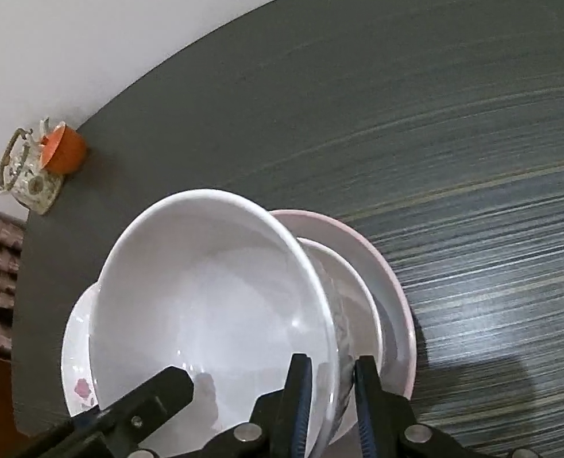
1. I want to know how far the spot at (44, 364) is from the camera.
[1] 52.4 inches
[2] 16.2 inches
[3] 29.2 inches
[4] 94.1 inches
2
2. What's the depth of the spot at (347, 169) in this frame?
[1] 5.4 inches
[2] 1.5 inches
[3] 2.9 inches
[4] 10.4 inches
4
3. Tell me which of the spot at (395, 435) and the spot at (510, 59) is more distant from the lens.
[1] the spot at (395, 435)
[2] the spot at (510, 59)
2
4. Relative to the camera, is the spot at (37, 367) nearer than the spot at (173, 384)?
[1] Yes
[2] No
2
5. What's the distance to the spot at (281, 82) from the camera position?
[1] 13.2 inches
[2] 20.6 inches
1
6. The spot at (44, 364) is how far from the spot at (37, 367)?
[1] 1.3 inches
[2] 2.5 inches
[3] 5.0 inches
1
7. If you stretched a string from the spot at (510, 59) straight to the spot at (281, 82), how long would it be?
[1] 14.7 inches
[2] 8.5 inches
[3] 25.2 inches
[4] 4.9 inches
2
